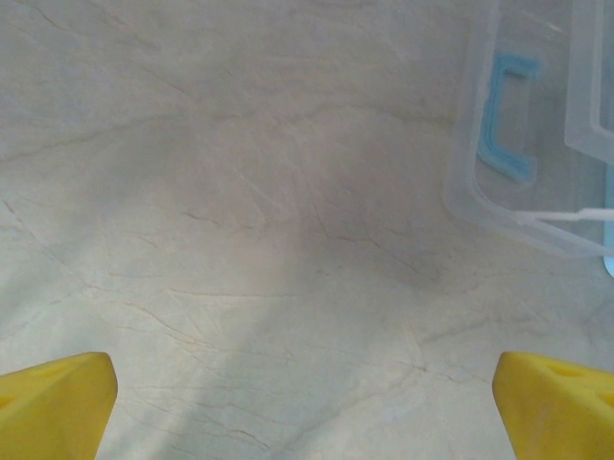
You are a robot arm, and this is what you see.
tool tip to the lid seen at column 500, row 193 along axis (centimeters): 24.2
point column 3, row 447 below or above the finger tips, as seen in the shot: below
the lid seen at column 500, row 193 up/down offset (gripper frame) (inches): 1.6 down
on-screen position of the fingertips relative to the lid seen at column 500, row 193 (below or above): below
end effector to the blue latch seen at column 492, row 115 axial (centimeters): 29.1
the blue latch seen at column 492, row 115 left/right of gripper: right
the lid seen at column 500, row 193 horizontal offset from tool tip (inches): 6.9 right
